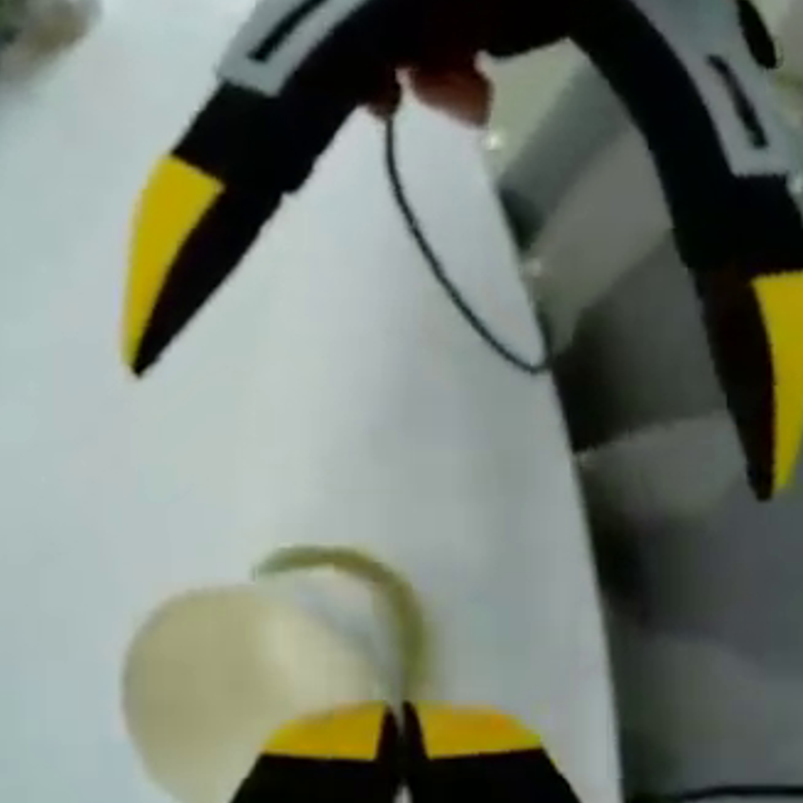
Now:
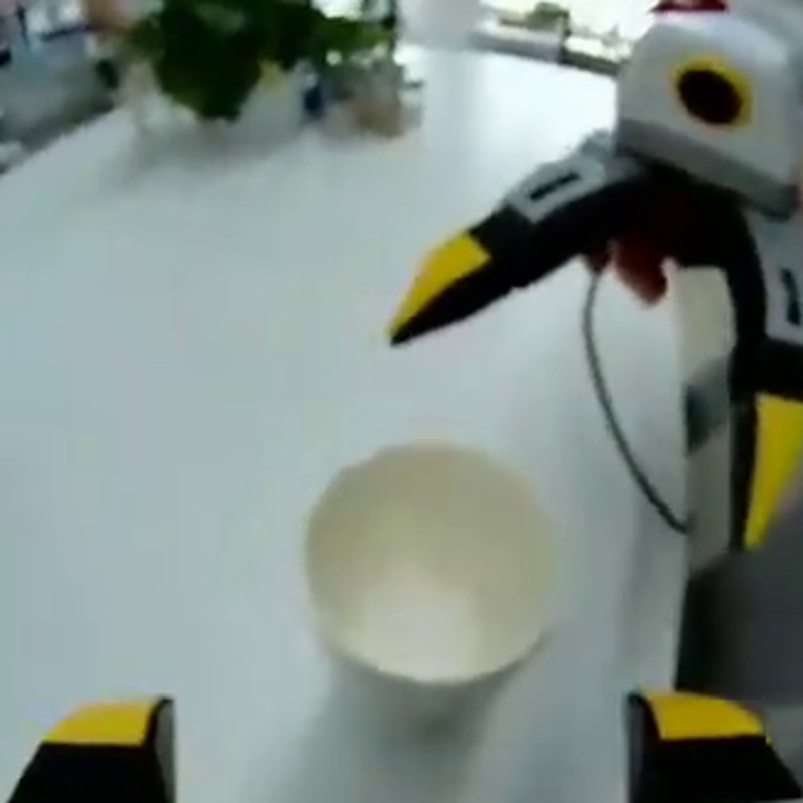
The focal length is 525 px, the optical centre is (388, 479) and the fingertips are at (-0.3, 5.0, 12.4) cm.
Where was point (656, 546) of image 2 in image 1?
[525, 407]
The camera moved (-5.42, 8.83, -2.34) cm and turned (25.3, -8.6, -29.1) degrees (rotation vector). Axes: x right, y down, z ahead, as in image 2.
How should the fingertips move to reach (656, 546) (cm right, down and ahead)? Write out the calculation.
In image 1: (525, 407)
Lens distortion: noticeable, but triangulation still works here
With the camera's turn undone = (525, 407) rotated by (-25.3, 8.6, 29.1) degrees = (582, 747)
Parallax in y = 747 - 546 = 201 px
Pixels from centre = 747 - 479 = 268 px
Depth = (focal length * move down - pixels from centre * move ahead) / parallax = (525 * 8.83 - 268 * (-2.34)) / 201 = (4635.75 - (-627.12)) / 201 = 5262.87 / 201 = 26.2 cm
Right of the camera ~ 14.8 cm
Down from the camera ~ 3.7 cm
Offset = (right, down, depth) - fingertips = (14.8, 3.7, 26.2) - (-0.3, 5.0, 12.4) = (15.1, -1.3, 13.8) cm
Would closing now pinch that exact spot? no
